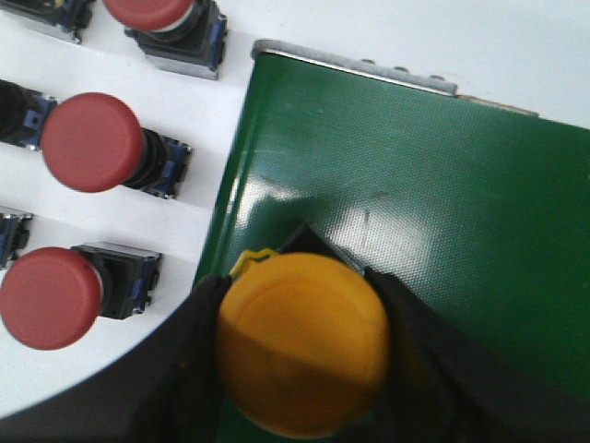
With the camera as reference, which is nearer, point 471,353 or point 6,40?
point 471,353

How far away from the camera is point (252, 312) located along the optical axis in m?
0.098

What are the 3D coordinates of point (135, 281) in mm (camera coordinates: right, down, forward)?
(-76, 37, 218)

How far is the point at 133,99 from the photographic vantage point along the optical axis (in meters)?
0.249

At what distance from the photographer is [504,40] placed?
0.246 m

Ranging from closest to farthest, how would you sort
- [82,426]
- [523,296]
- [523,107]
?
[82,426], [523,296], [523,107]

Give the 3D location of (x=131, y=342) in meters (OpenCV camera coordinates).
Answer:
(-0.089, 0.076, 0.248)

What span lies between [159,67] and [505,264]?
194 mm

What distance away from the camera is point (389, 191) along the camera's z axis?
6.81 inches

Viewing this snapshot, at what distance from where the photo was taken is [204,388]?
88 millimetres

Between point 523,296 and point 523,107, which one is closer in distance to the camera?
point 523,296

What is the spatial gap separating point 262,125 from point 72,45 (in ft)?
0.473

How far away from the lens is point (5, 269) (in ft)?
0.790

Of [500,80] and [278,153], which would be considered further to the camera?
[500,80]

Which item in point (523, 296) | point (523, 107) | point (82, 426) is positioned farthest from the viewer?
point (523, 107)

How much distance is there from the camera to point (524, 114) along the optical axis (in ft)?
0.565

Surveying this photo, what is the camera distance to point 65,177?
0.173 meters

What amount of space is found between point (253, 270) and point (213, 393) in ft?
0.087

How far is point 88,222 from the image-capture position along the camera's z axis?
9.81 inches

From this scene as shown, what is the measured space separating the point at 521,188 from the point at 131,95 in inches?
7.79

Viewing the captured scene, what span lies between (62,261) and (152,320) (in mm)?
87

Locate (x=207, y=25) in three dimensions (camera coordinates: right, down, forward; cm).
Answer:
(-4.1, -8.2, 21.2)

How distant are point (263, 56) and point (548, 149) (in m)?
0.114
